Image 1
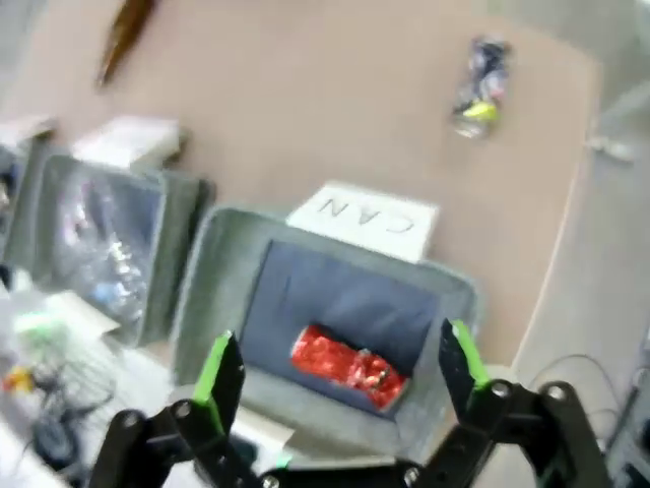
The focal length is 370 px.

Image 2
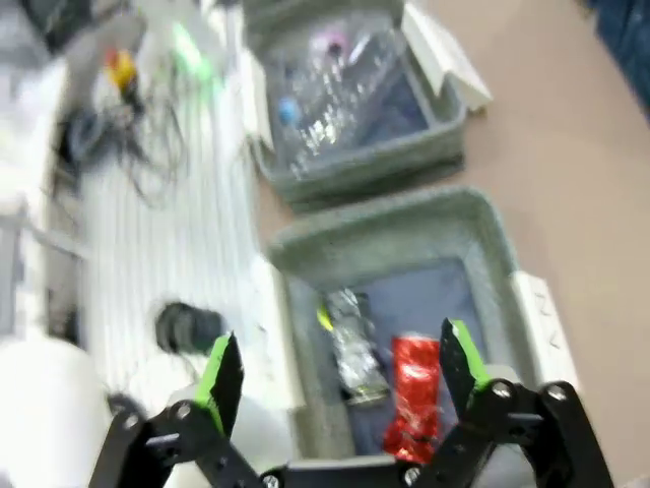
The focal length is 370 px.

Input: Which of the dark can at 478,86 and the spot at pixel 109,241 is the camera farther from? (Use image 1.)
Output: the spot at pixel 109,241
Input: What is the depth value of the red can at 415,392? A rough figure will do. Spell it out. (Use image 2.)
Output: thirteen inches
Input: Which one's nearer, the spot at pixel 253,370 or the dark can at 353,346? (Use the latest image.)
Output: the dark can at 353,346
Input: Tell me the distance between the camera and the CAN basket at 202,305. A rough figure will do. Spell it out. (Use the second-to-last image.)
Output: sixteen inches
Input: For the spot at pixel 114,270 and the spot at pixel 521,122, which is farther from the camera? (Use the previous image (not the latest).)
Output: the spot at pixel 114,270
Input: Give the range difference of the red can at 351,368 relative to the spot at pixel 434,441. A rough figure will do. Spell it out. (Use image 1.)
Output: three inches
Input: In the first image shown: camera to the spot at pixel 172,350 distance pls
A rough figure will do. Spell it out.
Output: fifteen inches
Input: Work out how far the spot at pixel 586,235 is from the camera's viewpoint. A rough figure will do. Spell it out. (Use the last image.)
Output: fourteen inches
